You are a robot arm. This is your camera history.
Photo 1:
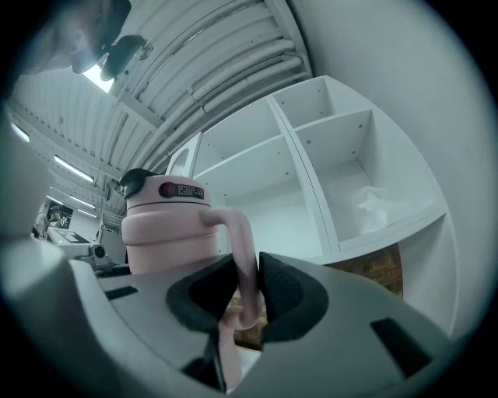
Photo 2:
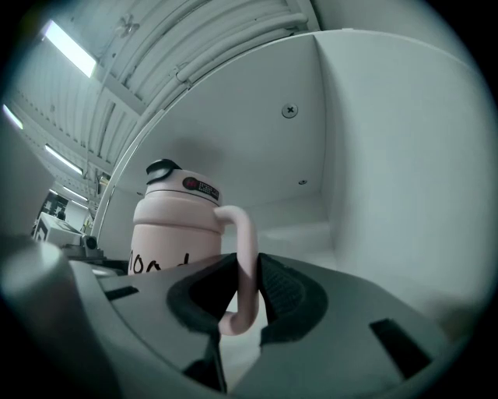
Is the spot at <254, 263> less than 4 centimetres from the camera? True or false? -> false
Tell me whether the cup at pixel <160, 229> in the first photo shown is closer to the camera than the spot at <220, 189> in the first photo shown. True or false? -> true
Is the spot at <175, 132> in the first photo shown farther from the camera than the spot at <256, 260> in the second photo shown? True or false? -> true
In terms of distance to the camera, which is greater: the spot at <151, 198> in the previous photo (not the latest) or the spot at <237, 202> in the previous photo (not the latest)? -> the spot at <237, 202> in the previous photo (not the latest)
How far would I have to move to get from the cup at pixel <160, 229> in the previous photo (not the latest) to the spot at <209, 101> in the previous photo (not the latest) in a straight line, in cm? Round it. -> 129 centimetres
